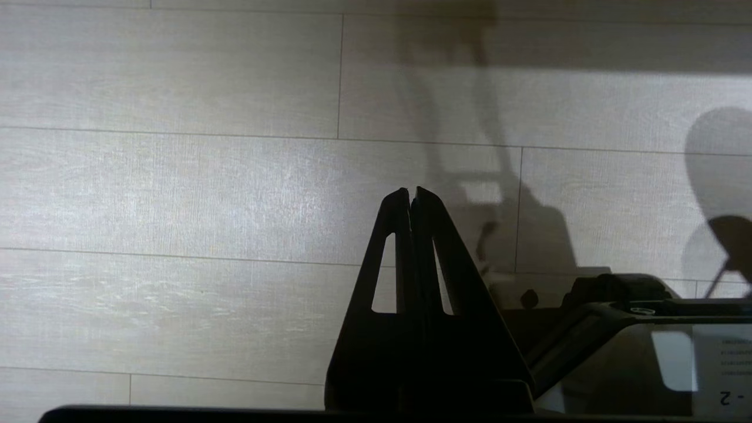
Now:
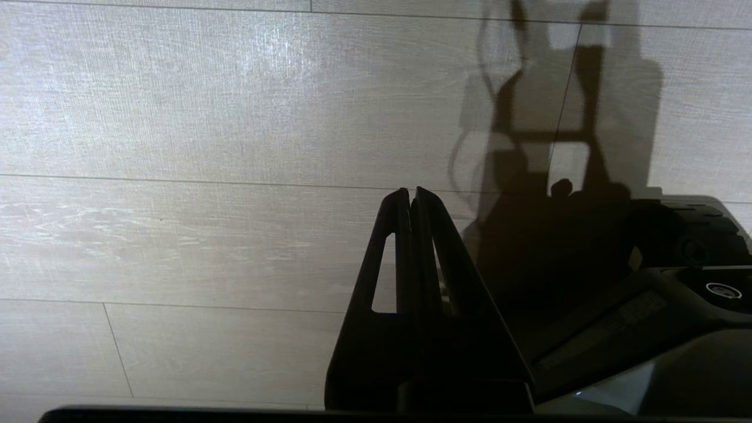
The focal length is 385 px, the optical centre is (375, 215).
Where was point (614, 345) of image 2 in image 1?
[567, 353]
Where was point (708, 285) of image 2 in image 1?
[632, 309]
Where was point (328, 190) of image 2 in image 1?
[342, 267]
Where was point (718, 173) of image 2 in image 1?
[650, 254]
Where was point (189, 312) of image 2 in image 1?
[207, 384]
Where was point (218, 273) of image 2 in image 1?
[240, 343]
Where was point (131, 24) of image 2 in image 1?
[214, 146]
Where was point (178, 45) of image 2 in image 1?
[243, 159]
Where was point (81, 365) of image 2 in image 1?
out of view
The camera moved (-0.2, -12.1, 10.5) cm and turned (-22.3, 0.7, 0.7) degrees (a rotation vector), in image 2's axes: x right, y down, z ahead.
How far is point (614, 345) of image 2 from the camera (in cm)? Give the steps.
Match in image 1: (567, 353)
Lens distortion: small
Corrected for the turn = (567, 353) rotated by (22.3, -0.7, -0.7) degrees = (551, 195)
Shift in y = 195 - 345 = -150 px
Pixels from centre = 195 - 215 = -20 px
Depth = (focal length · move down - pixels from centre · move ahead) / shift = (385 · (-12.1) - (-20) · 10.5) / (-150) = (-4658.5 - (-210)) / (-150) = -4448.5 / (-150) = 29.7 cm
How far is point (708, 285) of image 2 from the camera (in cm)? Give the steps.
Match in image 1: (632, 309)
Lens distortion: small
Corrected for the turn = (632, 309) rotated by (22.3, -0.7, -0.7) degrees = (621, 154)
Shift in y = 154 - 285 = -131 px
Pixels from centre = 154 - 215 = -61 px
Depth = (focal length · move down - pixels from centre · move ahead) / shift = (385 · (-12.1) - (-61) · 10.5) / (-131) = (-4658.5 - (-640.5)) / (-131) = -4018 / (-131) = 30.7 cm
